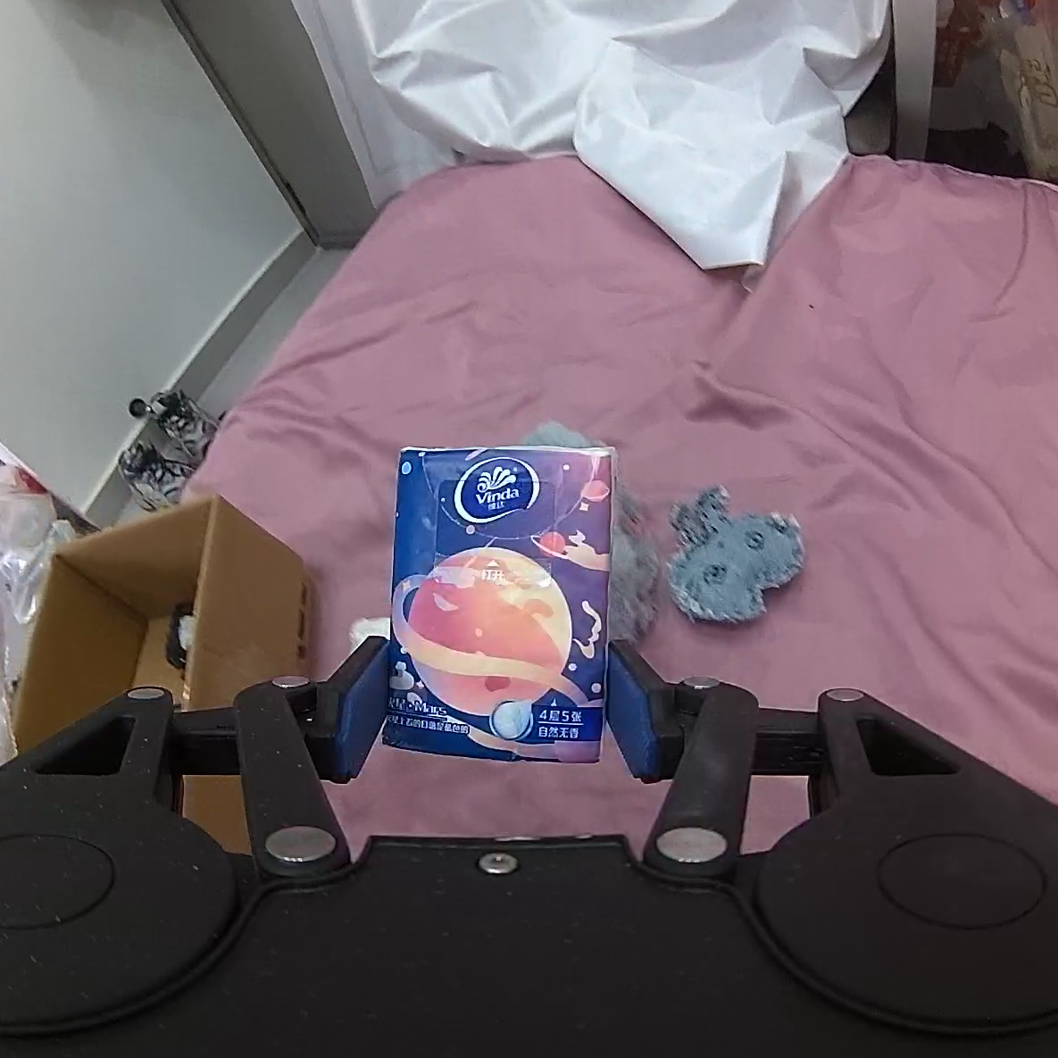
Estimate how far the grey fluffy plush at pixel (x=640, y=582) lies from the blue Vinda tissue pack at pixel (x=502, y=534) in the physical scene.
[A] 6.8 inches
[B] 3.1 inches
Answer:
[A]
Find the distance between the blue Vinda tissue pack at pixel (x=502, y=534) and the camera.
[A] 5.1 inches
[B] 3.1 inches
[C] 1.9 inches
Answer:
[A]
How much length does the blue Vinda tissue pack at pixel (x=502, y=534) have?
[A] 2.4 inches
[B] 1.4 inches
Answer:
[A]
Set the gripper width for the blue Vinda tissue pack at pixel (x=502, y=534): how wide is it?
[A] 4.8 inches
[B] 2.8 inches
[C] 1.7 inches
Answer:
[C]
